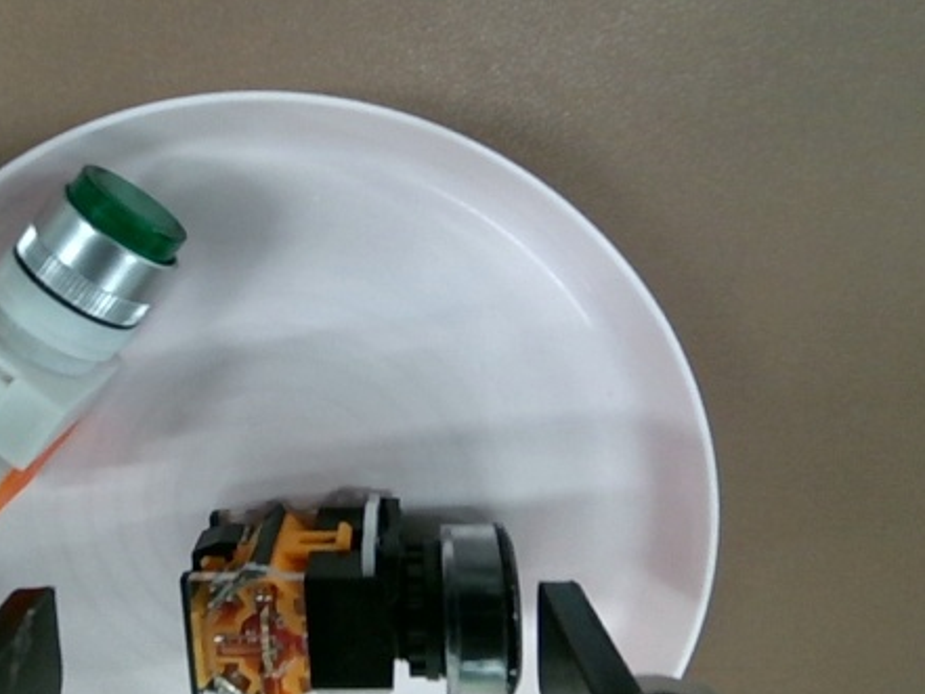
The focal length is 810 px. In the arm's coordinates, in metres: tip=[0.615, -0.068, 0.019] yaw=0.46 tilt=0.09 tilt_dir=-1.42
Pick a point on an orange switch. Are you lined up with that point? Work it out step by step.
Orange switch: pixel (347, 606)
Spot straight below the gripper: (297, 598)
Gap right in the image: about 0.010 m
Gap up in the image: about 0.000 m
Image right, in the arm's axes = (cos(yaw), sin(yaw)) = (cos(0.46), sin(0.46)) = (0.896, 0.444)
Image up, in the arm's axes = (-sin(yaw), cos(yaw)) = (-0.444, 0.896)
Move = gap right * image right + gap up * image up = 0.010 * (0.896, 0.444) + 0.000 * (-0.444, 0.896) = (0.009, 0.004) m
Target = tip + move = (0.615, -0.068) + (0.009, 0.004) = (0.624, -0.064) m
Distance to move = sqrt(0.009^2 + 0.004^2) = 0.010 m
Lined up (within 0.02 m)? 0.010 < 0.02, so yes
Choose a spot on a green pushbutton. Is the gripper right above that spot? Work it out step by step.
Green pushbutton: pixel (13, 386)
Spot straight below the gripper: (297, 598)
Gap right in the image: about -0.048 m
Gap up in the image: about 0.049 m
Image right, in the arm's axes = (cos(yaw), sin(yaw)) = (cos(0.46), sin(0.46)) = (0.896, 0.444)
Image up, in the arm's axes = (-sin(yaw), cos(yaw)) = (-0.444, 0.896)
Move = gap right * image right + gap up * image up = -0.048 * (0.896, 0.444) + 0.049 * (-0.444, 0.896) = (-0.065, 0.023) m
Target = tip + move = (0.615, -0.068) + (-0.065, 0.023) = (0.550, -0.045) m
Distance to move = sqrt((-0.065)^2 + 0.023^2) = 0.069 m
Lined up (within 0.02 m)? 0.069 >= 0.02, so no
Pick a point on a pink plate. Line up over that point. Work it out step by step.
Pink plate: pixel (556, 323)
Spot straight below the gripper: (297, 598)
Gap right in the image: about 0.055 m
Gap up in the image: about 0.052 m
Image right, in the arm's axes = (cos(yaw), sin(yaw)) = (cos(0.46), sin(0.46)) = (0.896, 0.444)
Image up, in the arm's axes = (-sin(yaw), cos(yaw)) = (-0.444, 0.896)
Move = gap right * image right + gap up * image up = 0.055 * (0.896, 0.444) + 0.052 * (-0.444, 0.896) = (0.026, 0.071) m
Target = tip + move = (0.615, -0.068) + (0.026, 0.071) = (0.641, 0.003) m
Distance to move = sqrt(0.026^2 + 0.071^2) = 0.076 m
Lined up before moving (within 0.02 m)? 0.076 >= 0.02, so no
